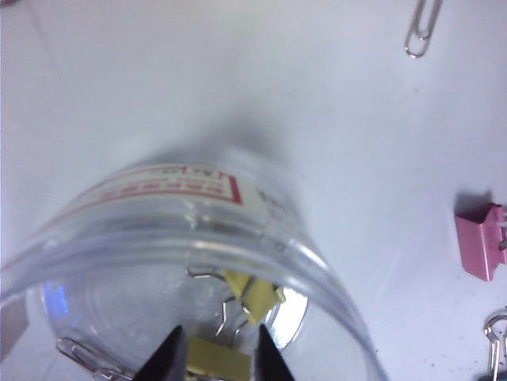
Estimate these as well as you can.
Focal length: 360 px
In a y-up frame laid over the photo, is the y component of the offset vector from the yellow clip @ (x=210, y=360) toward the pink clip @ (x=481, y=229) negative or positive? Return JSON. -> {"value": "positive"}
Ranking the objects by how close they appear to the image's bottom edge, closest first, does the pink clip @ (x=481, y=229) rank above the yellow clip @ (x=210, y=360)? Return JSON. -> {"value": "no"}
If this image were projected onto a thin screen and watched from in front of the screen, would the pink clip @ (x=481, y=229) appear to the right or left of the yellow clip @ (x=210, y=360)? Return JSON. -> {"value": "right"}
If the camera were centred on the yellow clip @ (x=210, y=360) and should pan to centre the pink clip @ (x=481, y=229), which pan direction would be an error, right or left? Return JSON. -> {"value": "left"}
